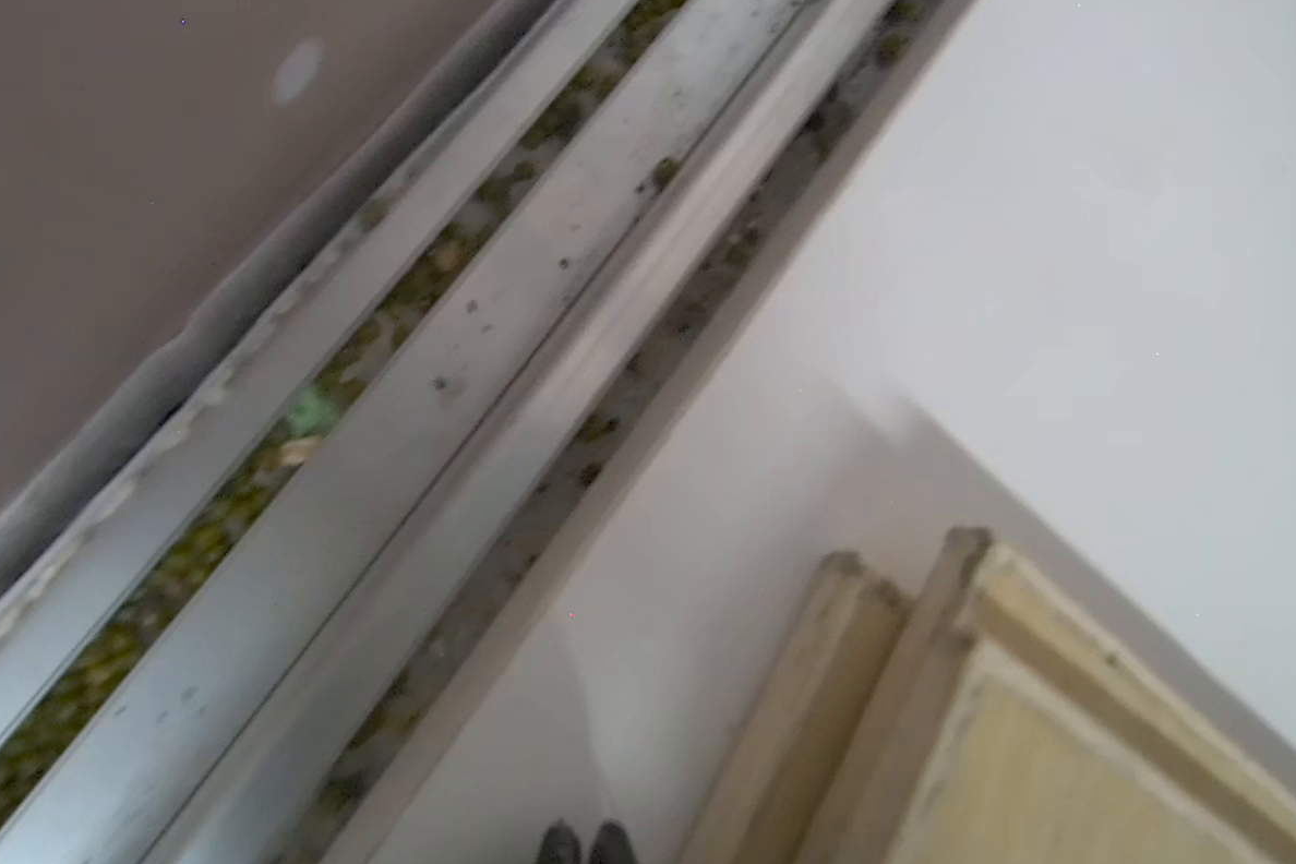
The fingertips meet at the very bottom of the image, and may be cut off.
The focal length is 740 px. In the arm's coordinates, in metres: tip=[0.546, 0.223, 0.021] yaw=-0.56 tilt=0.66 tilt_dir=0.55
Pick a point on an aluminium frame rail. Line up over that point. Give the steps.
Aluminium frame rail: at (444, 393)
Where the gripper would land: (571, 848)
Error right in the image ≈ -0.011 m
Error up in the image ≈ 0.065 m
Image right, in the arm's axes = (cos(yaw), sin(yaw)) = (cos(-0.56), sin(-0.56)) = (0.847, -0.531)
Image up, in the arm's axes = (-sin(yaw), cos(yaw)) = (0.531, 0.847)
Move = error right * image right + error up * image up = -0.011 * (0.847, -0.531) + 0.065 * (0.531, 0.847) = (0.025, 0.061) m
Target = tip + move = (0.546, 0.223) + (0.025, 0.061) = (0.571, 0.284) m
Length of the move = sqrt(0.025^2 + 0.061^2) = 0.066 m
Lined up before the move (within 0.02 m)? 0.066 >= 0.02, so no
